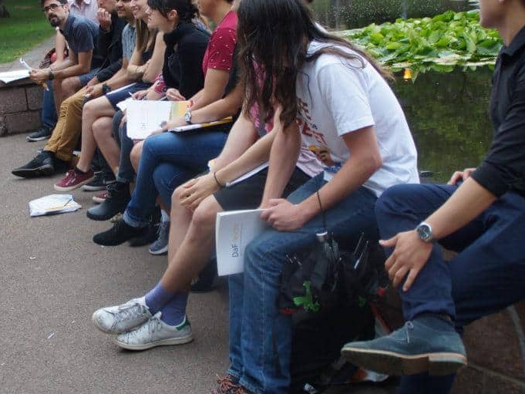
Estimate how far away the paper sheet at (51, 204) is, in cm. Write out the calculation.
Edge pixels: (28, 212), (80, 205)
Physical size: about 32.8 cm
Size in the image = sqrt((80 - 28)^2 + (212 - 205)^2) = 52 px
Focal length: about 920 px
Distance = focal length * physical size / size in the image = 920 * 32.8 / 52 = 580.3 cm
